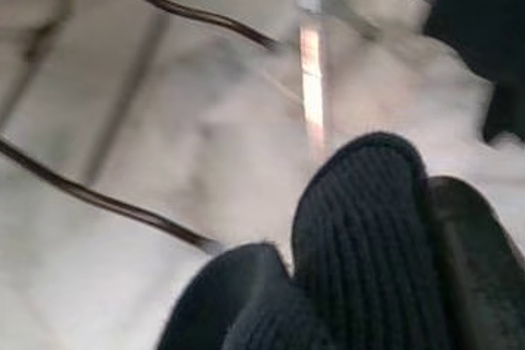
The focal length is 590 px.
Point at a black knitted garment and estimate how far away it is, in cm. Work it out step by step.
Pixel: (356, 331)
Edge pixels: (225, 345), (444, 311)
Span in pixels = √((444 − 225)² + (345 − 311)²) = 222 px
Actual span ≈ 2.4 cm
Depth = focal length × actual span / span in pixels = 590 × 2.4 / 222 = 6.4 cm
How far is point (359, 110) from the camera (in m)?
1.014
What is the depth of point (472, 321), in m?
0.060
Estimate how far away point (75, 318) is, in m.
0.921
